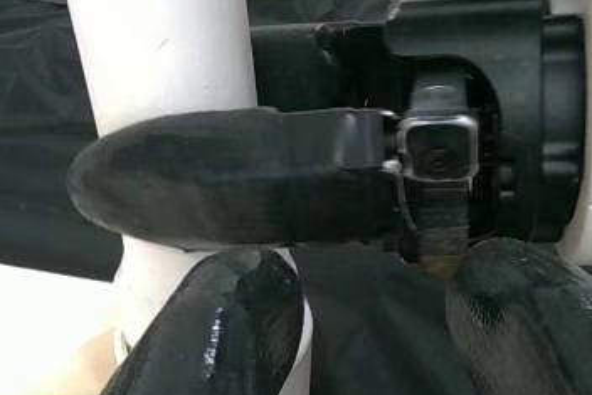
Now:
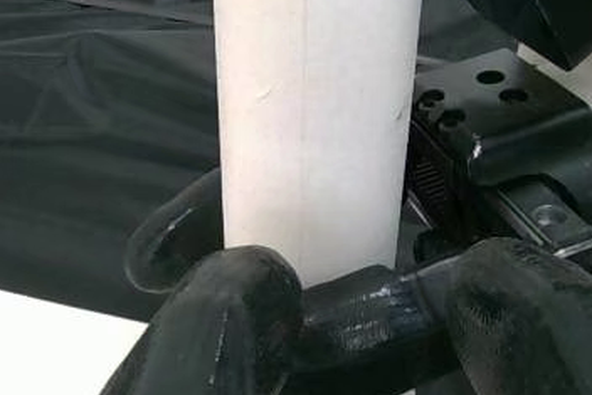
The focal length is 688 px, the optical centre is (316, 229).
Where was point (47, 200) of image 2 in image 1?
[9, 181]
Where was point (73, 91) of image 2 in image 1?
[42, 82]
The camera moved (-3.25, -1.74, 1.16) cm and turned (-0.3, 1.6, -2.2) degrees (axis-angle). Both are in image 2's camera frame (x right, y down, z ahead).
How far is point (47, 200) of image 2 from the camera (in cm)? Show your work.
Match in image 1: (9, 181)
Lens distortion: small
With the camera's turn undone = (9, 181) rotated by (0.3, -1.6, 2.2) degrees = (-12, 164)
Parallax in x = -12 - 47 = -59 px
Pixels from centre = -12 - 316 = -328 px
Depth = (focal length × move right - pixels from centre × move ahead) / parallax = (688 × (-3.25) - (-328) × 1.16) / (-59) = (-2236 - (-380.48)) / (-59) = -1855.52 / (-59) = 31.4 cm
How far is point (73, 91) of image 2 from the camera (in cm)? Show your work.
Match in image 1: (42, 82)
Lens distortion: small
With the camera's turn undone = (42, 82) rotated by (0.3, -1.6, 2.2) degrees = (25, 66)
Parallax in x = 25 - 73 = -48 px
Pixels from centre = 25 - 316 = -291 px
Depth = (focal length × move right - pixels from centre × move ahead) / parallax = (688 × (-3.25) - (-291) × 1.16) / (-48) = (-2236 - (-337.56)) / (-48) = -1898.44 / (-48) = 39.6 cm
